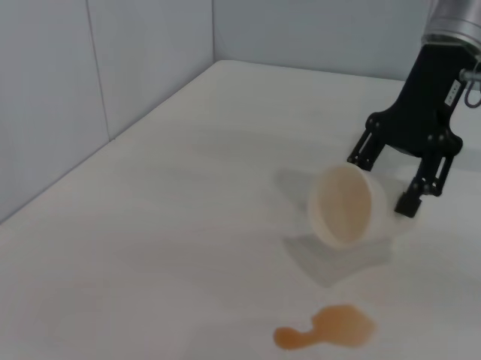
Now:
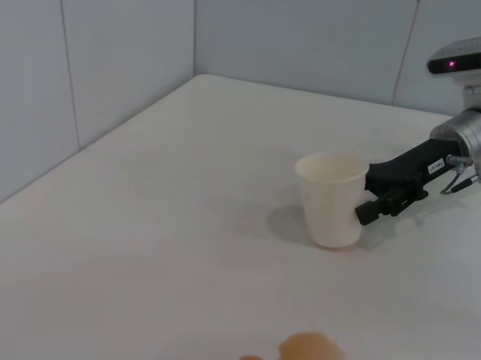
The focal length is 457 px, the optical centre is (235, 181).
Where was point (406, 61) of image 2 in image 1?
hidden
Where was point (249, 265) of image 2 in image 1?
[279, 242]
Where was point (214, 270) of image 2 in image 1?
[246, 249]
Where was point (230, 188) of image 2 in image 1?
[256, 170]
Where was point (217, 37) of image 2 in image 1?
[235, 21]
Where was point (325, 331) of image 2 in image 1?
[356, 302]
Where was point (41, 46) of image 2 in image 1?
[69, 41]
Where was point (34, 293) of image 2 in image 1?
[79, 276]
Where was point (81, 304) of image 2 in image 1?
[124, 284]
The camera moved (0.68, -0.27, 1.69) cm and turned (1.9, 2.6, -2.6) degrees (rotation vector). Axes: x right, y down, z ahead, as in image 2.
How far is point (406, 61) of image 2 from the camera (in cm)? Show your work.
Same point in image 1: hidden, so can't triangulate
Depth ≈ 84.3 cm
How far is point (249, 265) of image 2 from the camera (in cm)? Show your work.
Same point in image 1: (279, 242)
Lens distortion: small
Corrected for the turn = (279, 242) rotated by (-1.9, -2.6, 2.6) degrees = (255, 259)
Shift in x = 255 - 249 = 6 px, too small to triangulate
Depth ≈ 45.5 cm
